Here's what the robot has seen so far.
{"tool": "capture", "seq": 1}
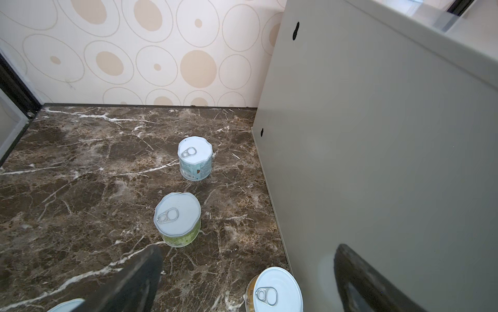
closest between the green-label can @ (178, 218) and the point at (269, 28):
the green-label can @ (178, 218)
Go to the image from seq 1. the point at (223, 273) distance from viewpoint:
12 inches
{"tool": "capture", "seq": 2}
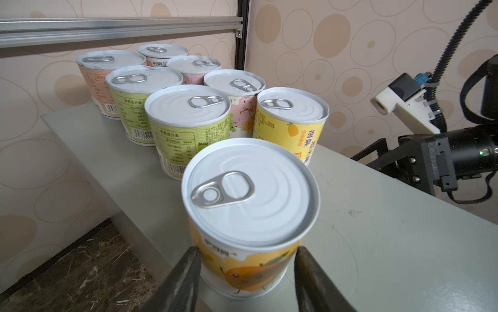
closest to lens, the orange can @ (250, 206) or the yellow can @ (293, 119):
the orange can
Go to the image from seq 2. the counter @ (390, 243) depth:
6 inches
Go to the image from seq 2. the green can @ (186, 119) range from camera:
6 inches
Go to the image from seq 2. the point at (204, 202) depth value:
3 inches
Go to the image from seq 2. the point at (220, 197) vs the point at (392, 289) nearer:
the point at (220, 197)
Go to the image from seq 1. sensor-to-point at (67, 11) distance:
14 inches
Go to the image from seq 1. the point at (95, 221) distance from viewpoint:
13 inches
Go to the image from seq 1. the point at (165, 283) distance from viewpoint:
11 inches
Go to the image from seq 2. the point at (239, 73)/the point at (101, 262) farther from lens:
the point at (101, 262)
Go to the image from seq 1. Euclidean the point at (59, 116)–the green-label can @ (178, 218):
17 inches
